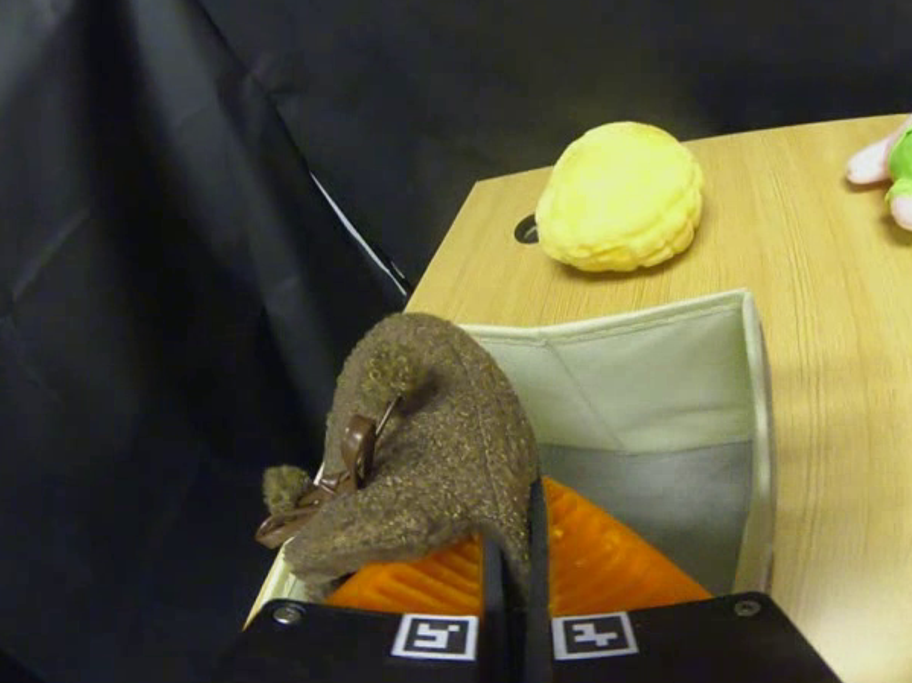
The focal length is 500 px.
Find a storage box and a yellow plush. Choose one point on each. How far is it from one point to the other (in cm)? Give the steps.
Storage box: pixel (643, 382), depth ≈ 23.3 cm
Yellow plush: pixel (621, 189), depth ≈ 41.0 cm
Offset across the image ≈ 14.6 cm
Depth offset = 41.0 - 23.3 = 17.7 cm
Straight-line distance = √(offset across the image² + depth offset²) = √(14.6² + 17.7²) = 22.9 cm
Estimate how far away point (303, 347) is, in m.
0.76
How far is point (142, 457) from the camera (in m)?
0.49
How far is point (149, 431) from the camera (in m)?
0.51
